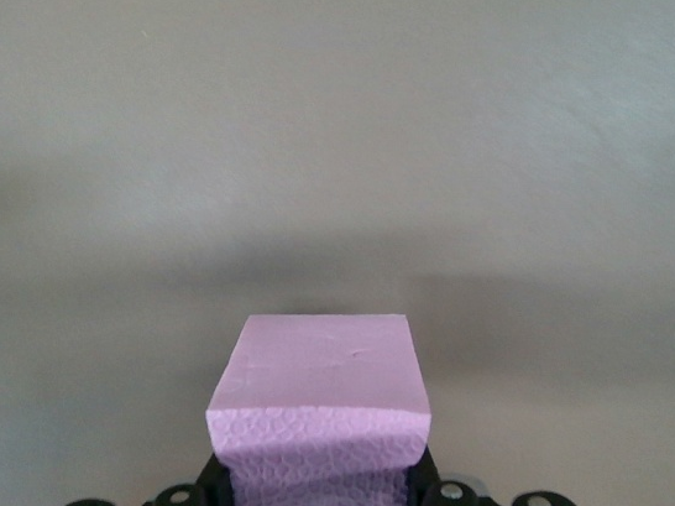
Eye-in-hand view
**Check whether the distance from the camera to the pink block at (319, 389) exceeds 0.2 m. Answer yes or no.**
No

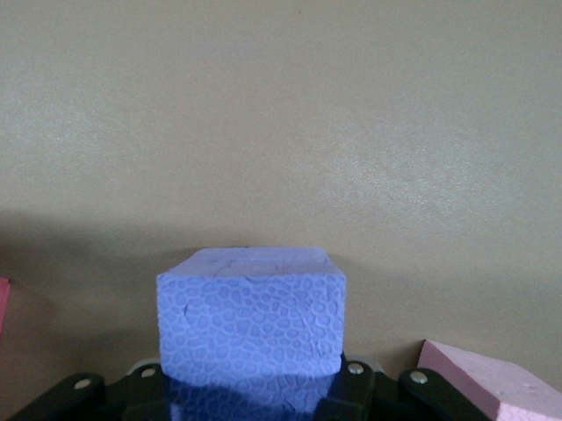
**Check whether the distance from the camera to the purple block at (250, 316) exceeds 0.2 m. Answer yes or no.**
No

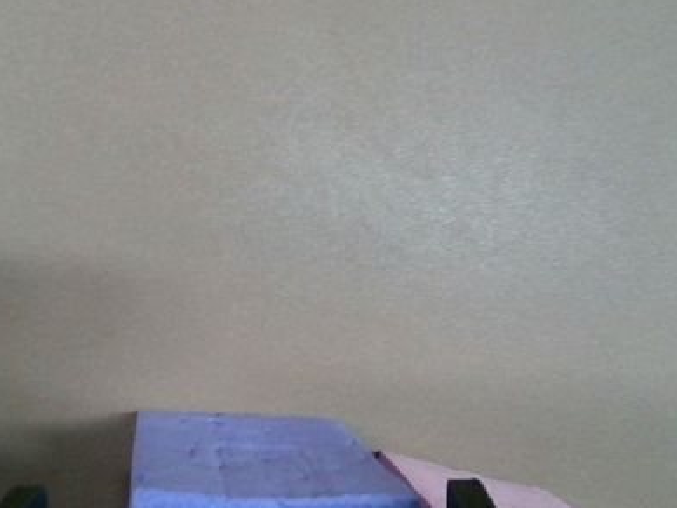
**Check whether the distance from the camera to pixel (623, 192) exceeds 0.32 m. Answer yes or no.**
No

